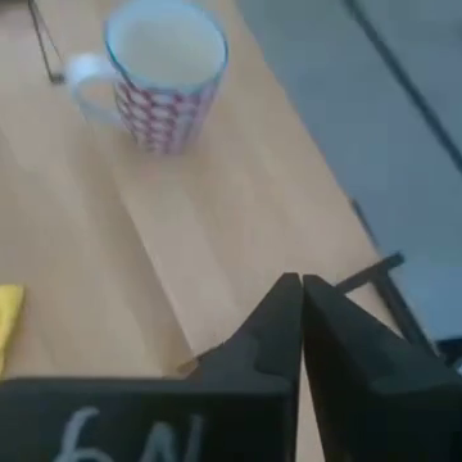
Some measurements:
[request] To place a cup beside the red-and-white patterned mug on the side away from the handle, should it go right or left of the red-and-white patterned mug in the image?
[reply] right
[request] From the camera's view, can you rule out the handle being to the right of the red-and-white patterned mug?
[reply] yes
